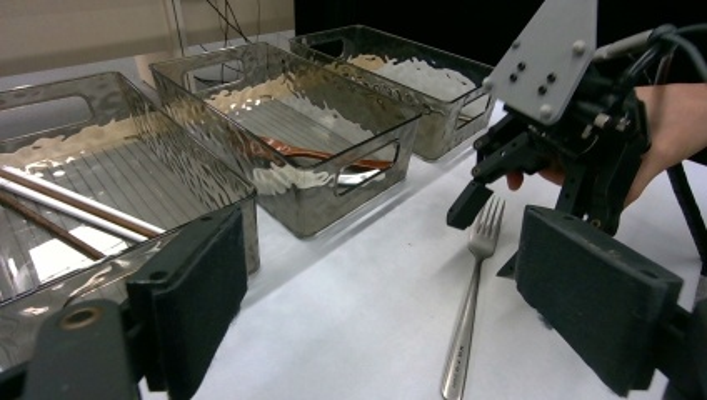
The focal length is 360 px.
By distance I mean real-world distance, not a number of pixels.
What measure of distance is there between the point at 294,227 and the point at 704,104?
0.292 m

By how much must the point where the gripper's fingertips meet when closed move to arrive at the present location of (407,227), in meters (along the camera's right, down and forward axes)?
(0.041, 0.018, 0.223)

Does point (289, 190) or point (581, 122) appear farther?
point (289, 190)

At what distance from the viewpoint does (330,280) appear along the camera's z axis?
282 millimetres

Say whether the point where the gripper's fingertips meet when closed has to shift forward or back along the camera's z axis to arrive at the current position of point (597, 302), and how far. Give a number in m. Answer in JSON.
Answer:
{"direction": "back", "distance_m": 0.040}

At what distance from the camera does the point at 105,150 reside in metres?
0.383

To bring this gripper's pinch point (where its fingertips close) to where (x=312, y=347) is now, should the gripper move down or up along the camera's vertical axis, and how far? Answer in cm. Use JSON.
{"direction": "down", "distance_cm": 9.0}

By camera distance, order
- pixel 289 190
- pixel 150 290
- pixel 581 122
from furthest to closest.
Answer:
pixel 289 190
pixel 581 122
pixel 150 290

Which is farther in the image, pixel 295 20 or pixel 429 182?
pixel 295 20

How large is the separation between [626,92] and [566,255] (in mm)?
173

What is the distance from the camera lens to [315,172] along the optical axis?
272 mm

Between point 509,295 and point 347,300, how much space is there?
0.423 feet

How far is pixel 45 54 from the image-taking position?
1.217 metres

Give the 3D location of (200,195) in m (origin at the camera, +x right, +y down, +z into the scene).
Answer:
(-0.137, -0.004, 0.325)

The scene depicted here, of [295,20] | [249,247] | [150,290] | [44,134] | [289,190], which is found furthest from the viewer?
[295,20]

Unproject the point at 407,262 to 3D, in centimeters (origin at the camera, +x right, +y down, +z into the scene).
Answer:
(4.6, 5.2, 30.3)

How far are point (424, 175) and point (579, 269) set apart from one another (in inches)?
12.98

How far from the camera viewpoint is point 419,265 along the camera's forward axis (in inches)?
11.89

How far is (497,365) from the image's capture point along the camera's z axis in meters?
0.240

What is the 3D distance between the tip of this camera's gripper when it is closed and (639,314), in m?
0.066

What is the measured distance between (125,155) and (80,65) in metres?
1.265

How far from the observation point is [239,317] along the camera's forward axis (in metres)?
0.251

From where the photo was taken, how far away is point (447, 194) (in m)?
0.381

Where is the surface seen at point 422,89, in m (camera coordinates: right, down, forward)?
(0.106, -0.170, 0.554)

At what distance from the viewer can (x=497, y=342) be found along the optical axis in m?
0.254

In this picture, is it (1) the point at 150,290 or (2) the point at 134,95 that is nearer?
(1) the point at 150,290

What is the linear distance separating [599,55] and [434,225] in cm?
18.7
